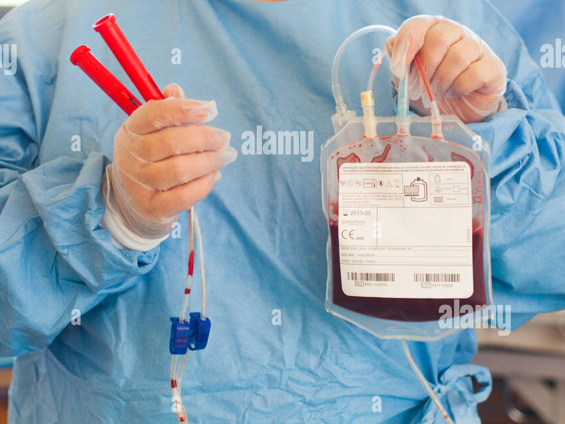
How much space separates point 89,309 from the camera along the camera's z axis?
757 mm

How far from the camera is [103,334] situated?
76cm

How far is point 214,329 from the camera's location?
0.75m

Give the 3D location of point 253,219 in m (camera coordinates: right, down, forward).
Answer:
(-0.03, 0.01, 0.77)

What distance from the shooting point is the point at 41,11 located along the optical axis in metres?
0.81

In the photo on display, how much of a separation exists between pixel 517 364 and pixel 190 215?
949 mm

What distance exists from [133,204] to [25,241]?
0.14m

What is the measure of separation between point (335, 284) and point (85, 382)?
31 cm

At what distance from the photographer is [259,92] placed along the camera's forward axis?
31.1 inches

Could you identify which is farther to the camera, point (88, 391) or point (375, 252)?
point (88, 391)

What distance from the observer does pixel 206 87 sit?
79 centimetres

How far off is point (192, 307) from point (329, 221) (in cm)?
19

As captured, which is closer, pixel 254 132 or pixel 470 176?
pixel 470 176

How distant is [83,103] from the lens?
2.48 feet

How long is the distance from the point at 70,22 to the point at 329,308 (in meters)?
0.45

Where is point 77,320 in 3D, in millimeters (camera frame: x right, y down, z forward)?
(-229, 121, 760)

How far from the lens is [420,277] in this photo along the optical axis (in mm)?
633

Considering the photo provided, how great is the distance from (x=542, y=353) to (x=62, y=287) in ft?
3.33

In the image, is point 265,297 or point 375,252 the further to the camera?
point 265,297

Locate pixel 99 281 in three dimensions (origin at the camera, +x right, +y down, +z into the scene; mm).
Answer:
(-181, 68, 670)

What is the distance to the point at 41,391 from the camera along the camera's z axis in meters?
0.84
